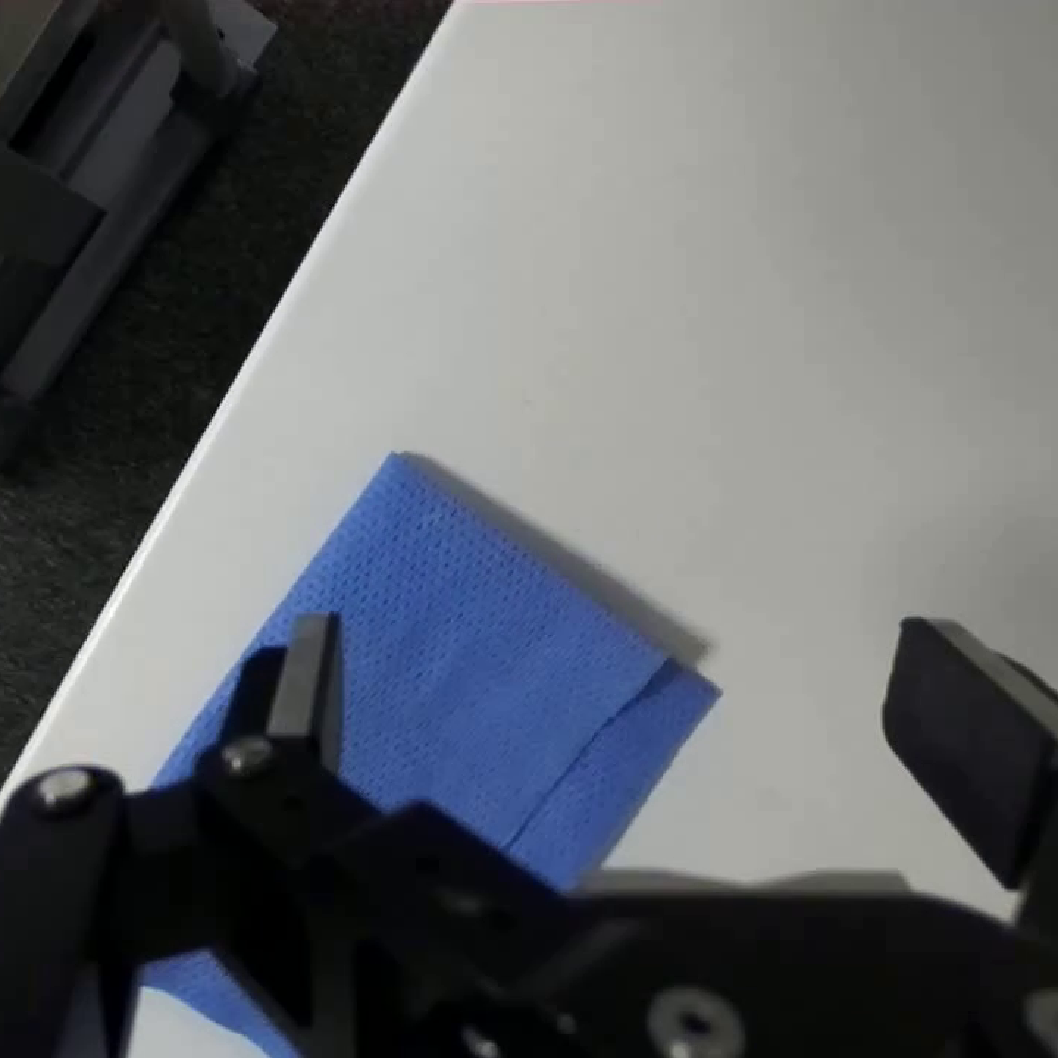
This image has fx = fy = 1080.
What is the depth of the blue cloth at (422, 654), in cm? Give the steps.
Physical size ≈ 13.5 cm
Edges: (307, 568), (634, 813)
Size in the image = √((634 − 307)² + (813 − 568)²) = 409 px
Distance from the camera = focal length × physical size ÷ size in the image = 1080 × 13.5 ÷ 409 = 35.6 cm
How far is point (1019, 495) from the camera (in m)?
0.354
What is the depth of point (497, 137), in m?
0.317
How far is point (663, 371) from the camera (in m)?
0.335
